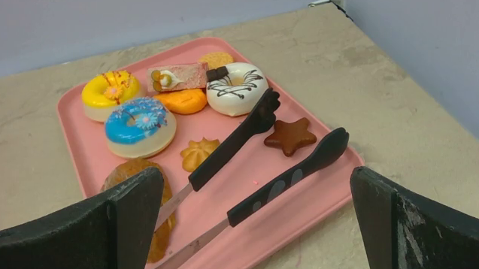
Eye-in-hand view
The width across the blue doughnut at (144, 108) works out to 5.9 cm.
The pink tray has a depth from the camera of 25.1 cm.
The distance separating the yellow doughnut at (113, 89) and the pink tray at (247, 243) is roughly 22.0 cm.
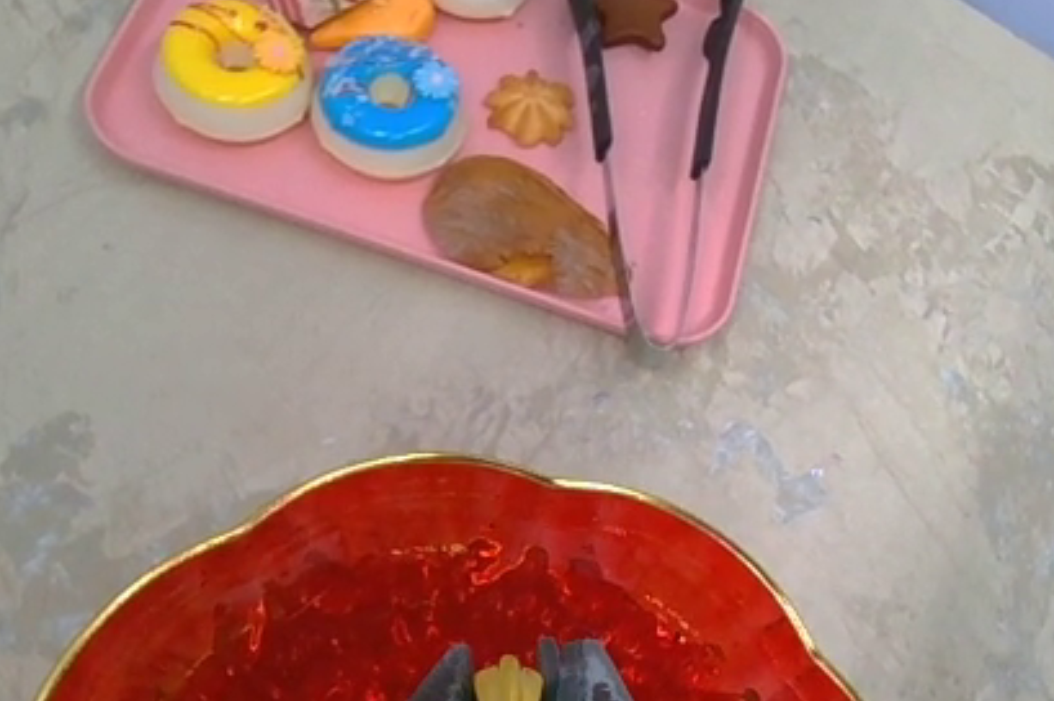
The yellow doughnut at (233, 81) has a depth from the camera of 48.3 cm.
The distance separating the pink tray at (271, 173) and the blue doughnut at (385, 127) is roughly 5.7 cm.
